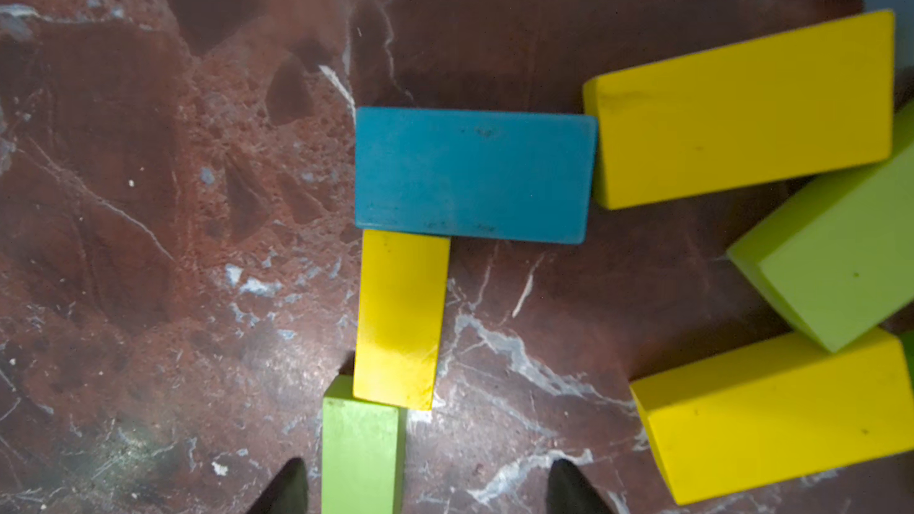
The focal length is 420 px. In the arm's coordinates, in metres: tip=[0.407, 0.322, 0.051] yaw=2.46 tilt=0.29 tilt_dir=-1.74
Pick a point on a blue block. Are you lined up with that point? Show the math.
Blue block: at (478, 174)
Where the gripper would land: (447, 375)
Gap right in the picture ~ 0.008 m
Gap up in the picture ~ 0.062 m
Picture right, in the arm's axes = (cos(yaw), sin(yaw)) = (cos(2.46), sin(2.46)) = (-0.777, 0.630)
Picture up, in the arm's axes = (-sin(yaw), cos(yaw)) = (-0.630, -0.777)
Move = gap right * picture right + gap up * picture up = 0.008 * (-0.777, 0.630) + 0.062 * (-0.630, -0.777) = (-0.045, -0.043) m
New position = tip + move = (0.407, 0.322) + (-0.045, -0.043) = (0.362, 0.279) m
Distance to move = sqrt((-0.045)**2 + (-0.043)**2) = 0.062 m
Lined up (within 0.02 m)? 0.062 >= 0.02, so no
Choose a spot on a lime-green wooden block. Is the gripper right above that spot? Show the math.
Lime-green wooden block: at (362, 453)
Where the gripper would land: (447, 375)
Gap right in the picture ~ -0.026 m
Gap up in the picture ~ -0.021 m
Picture right, in the arm's axes = (cos(yaw), sin(yaw)) = (cos(2.46), sin(2.46)) = (-0.777, 0.630)
Picture up, in the arm's axes = (-sin(yaw), cos(yaw)) = (-0.630, -0.777)
Move = gap right * picture right + gap up * picture up = -0.026 * (-0.777, 0.630) + (-0.021) * (-0.630, -0.777) = (0.033, 0.000) m
New position = tip + move = (0.407, 0.322) + (0.033, 0.000) = (0.440, 0.322) m
Distance to move = sqrt(0.033**2 + 0.000**2) = 0.033 m
Lined up (within 0.02 m)? 0.033 >= 0.02, so no
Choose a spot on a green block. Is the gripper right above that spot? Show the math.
Green block: at (879, 228)
Where the gripper would land: (447, 375)
Gap right in the picture ~ 0.101 m
Gap up in the picture ~ 0.052 m
Picture right, in the arm's axes = (cos(yaw), sin(yaw)) = (cos(2.46), sin(2.46)) = (-0.777, 0.630)
Picture up, in the arm's axes = (-sin(yaw), cos(yaw)) = (-0.630, -0.777)
Move = gap right * picture right + gap up * picture up = 0.101 * (-0.777, 0.630) + 0.052 * (-0.630, -0.777) = (-0.111, 0.023) m
New position = tip + move = (0.407, 0.322) + (-0.111, 0.023) = (0.296, 0.345) m
Distance to move = sqrt((-0.111)**2 + 0.023**2) = 0.113 m
Lined up (within 0.02 m)? 0.113 >= 0.02, so no
